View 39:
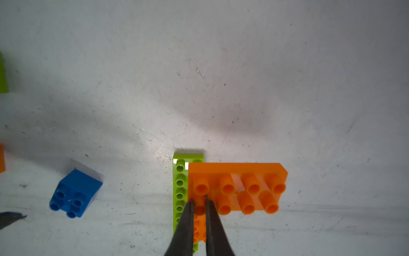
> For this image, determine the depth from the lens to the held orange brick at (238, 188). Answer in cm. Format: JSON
{"result_cm": 9.4}
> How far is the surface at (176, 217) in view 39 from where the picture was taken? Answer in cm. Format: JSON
{"result_cm": 16.2}
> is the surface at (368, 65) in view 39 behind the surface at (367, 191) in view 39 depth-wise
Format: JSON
{"result": false}
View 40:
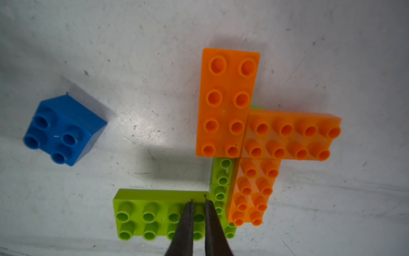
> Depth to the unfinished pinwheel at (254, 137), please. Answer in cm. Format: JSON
{"result_cm": 9.6}
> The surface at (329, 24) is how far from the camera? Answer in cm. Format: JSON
{"result_cm": 9.2}
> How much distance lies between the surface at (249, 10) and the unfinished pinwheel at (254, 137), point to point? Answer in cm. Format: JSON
{"result_cm": 7.4}
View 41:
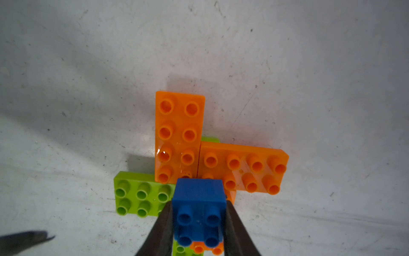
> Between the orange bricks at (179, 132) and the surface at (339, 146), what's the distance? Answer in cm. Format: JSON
{"result_cm": 13.4}
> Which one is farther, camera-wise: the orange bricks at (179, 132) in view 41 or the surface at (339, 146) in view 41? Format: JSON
{"result": "surface at (339, 146) in view 41"}
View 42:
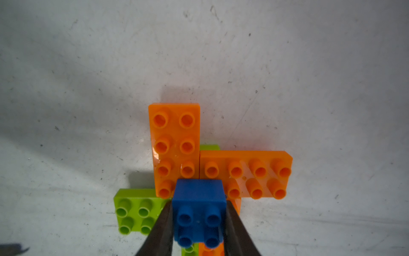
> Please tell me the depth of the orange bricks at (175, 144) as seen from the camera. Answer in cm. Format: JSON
{"result_cm": 9.1}
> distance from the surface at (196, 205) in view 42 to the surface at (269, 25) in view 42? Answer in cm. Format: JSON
{"result_cm": 11.2}
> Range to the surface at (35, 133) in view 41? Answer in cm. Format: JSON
{"result_cm": 11.7}
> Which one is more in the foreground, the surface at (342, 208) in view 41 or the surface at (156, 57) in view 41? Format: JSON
{"result": "surface at (156, 57) in view 41"}
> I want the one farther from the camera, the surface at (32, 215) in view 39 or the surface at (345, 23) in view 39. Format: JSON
{"result": "surface at (32, 215) in view 39"}
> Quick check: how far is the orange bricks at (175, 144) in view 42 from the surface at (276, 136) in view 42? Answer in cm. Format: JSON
{"result_cm": 7.8}
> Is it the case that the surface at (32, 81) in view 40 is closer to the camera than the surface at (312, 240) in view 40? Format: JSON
{"result": true}
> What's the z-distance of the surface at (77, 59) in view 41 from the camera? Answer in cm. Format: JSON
{"result_cm": 10.2}
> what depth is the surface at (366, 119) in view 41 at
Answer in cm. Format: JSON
{"result_cm": 11.4}
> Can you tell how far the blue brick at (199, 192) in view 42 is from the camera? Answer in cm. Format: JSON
{"result_cm": 8.7}
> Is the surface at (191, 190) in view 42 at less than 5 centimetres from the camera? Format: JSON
{"result": false}
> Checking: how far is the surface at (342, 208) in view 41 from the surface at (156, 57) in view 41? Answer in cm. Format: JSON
{"result_cm": 21.0}
